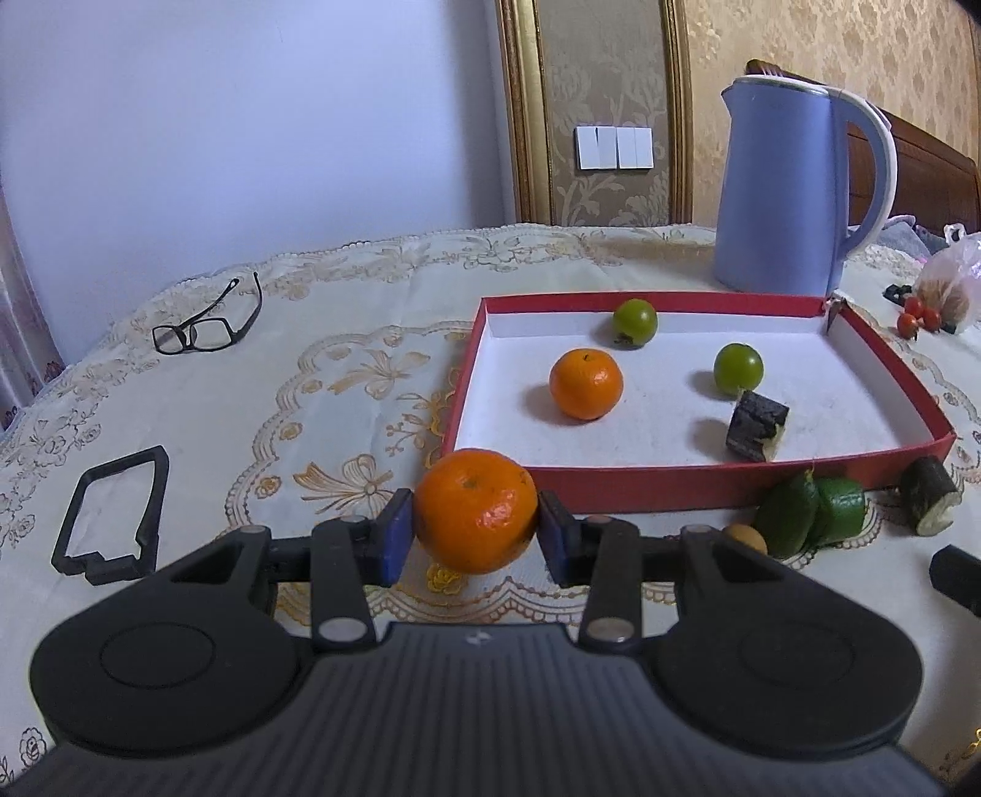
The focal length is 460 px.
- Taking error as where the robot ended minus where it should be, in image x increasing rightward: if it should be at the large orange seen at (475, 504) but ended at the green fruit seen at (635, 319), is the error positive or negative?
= positive
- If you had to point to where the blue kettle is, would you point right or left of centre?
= right
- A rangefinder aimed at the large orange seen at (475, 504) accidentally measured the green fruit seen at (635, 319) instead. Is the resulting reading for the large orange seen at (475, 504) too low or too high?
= too high
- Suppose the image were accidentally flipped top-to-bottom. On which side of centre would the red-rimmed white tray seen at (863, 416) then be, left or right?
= right
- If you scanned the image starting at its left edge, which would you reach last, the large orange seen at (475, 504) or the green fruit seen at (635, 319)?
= the green fruit
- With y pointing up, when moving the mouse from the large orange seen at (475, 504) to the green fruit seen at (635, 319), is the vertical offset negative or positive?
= positive
